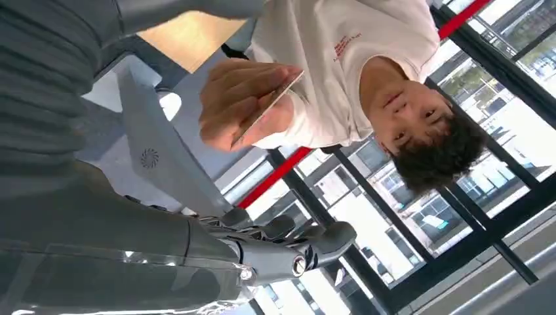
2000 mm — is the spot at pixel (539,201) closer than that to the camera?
Nope
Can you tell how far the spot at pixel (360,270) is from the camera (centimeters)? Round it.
325 cm or so.
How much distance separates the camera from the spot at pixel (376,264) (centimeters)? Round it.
Maybe 325 cm.
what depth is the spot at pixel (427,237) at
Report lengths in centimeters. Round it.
It's about 308 cm away.
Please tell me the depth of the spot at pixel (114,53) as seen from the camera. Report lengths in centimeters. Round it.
Looks like 130 cm.
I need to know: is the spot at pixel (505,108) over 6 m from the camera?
Nope
